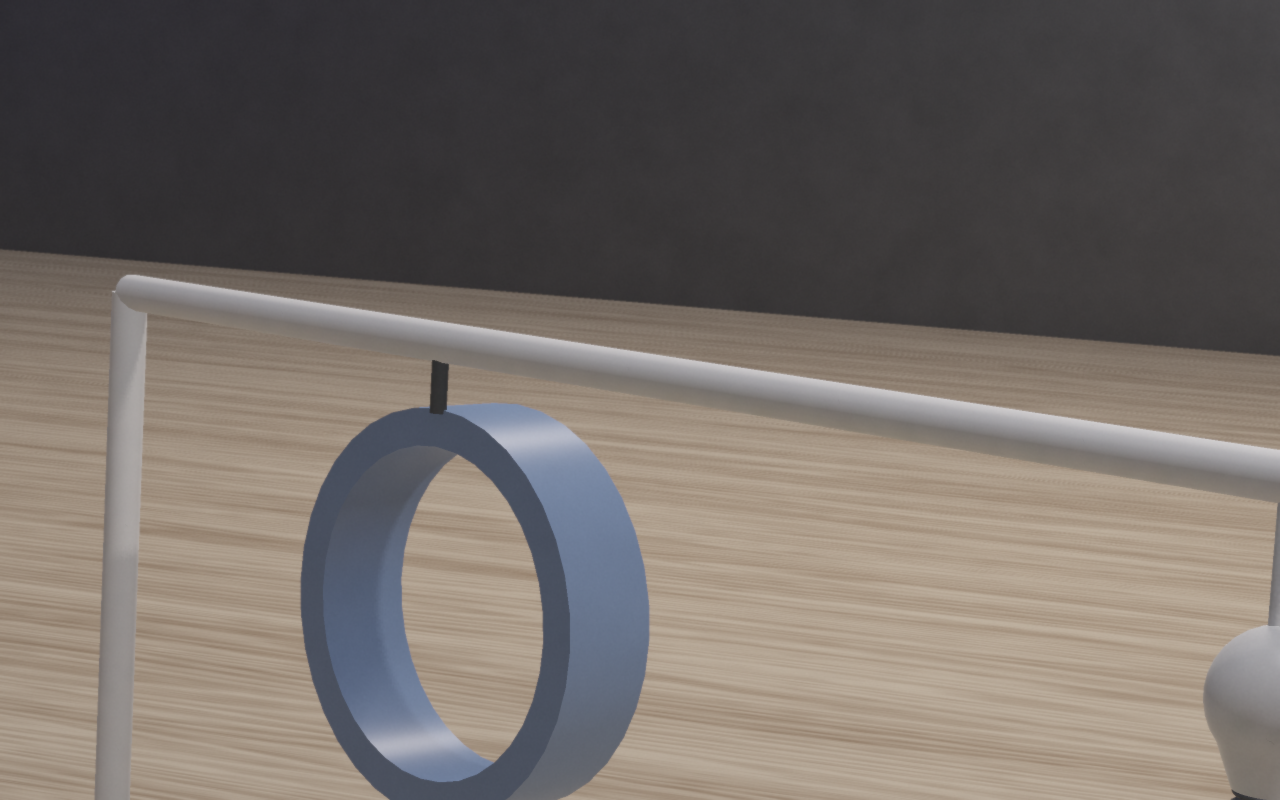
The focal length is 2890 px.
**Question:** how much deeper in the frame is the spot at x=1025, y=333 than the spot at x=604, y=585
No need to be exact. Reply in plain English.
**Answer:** About 2.8 m further away.

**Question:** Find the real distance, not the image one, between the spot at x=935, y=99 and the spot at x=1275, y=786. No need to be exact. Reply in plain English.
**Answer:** Best guess: 3.0 m.

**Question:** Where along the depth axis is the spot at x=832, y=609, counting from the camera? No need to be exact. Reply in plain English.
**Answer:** It's roughly 1.6 m from the lens.

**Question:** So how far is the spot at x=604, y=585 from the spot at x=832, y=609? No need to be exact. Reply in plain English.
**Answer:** About 1.0 m, straight-line.

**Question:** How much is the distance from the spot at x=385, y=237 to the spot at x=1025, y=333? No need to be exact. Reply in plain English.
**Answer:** Somewhere around 0.8 m.

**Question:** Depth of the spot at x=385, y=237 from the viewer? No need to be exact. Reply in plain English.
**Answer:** It's 3.7 m away.

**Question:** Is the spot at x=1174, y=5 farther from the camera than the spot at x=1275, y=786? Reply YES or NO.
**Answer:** YES

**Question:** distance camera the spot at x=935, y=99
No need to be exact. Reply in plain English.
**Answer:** Around 3.5 m.

